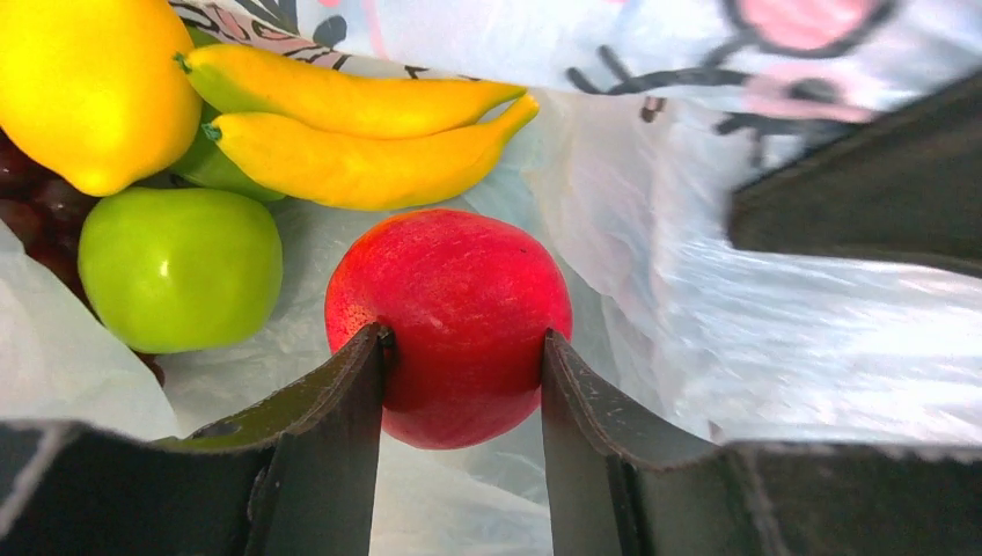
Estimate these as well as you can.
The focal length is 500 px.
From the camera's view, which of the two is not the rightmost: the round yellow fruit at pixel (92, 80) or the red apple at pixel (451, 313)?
the round yellow fruit
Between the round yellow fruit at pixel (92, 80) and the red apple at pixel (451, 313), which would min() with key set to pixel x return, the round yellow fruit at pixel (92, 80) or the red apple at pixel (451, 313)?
the round yellow fruit
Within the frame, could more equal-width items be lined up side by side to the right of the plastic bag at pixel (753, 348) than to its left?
no
